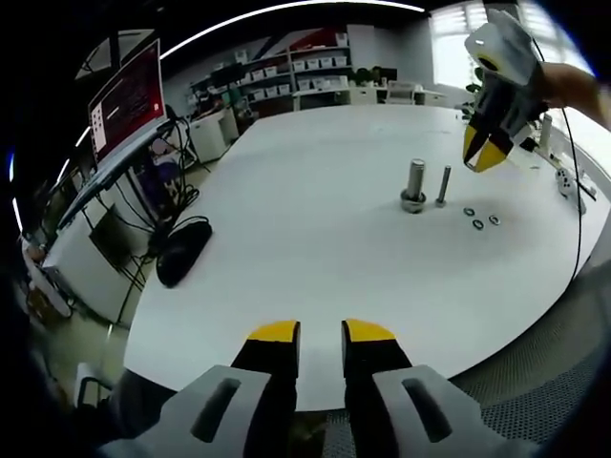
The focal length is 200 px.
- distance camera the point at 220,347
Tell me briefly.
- 0.15 m from the camera.
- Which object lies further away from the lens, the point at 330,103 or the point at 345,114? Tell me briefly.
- The point at 330,103.
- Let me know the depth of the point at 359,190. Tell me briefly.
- About 0.30 m from the camera.
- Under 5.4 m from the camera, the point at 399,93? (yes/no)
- Yes.
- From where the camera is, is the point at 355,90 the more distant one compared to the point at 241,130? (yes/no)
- No.
